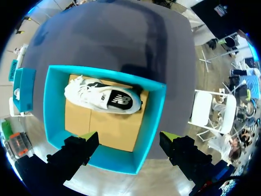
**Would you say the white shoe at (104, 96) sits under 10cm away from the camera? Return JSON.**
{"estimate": false}

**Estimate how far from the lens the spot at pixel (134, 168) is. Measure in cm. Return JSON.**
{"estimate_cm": 23.3}

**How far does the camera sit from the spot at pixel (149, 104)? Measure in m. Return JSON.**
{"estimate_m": 0.285}

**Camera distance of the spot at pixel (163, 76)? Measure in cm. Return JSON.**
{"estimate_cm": 33.2}

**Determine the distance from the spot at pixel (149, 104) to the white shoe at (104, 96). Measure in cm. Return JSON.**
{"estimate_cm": 15.0}

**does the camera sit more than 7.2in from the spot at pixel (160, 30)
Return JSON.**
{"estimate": true}

